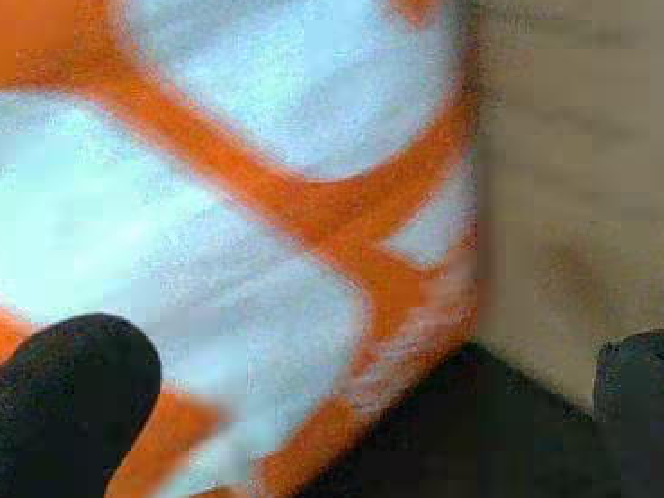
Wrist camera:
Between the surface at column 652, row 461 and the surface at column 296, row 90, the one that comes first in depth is the surface at column 652, row 461.
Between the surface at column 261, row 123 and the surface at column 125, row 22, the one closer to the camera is the surface at column 125, row 22.
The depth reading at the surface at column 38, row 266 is 9.1 inches.
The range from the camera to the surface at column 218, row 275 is 10.5 inches.
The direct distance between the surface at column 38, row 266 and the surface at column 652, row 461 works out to 7.9 inches.
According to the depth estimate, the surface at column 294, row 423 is 12.4 inches from the camera.
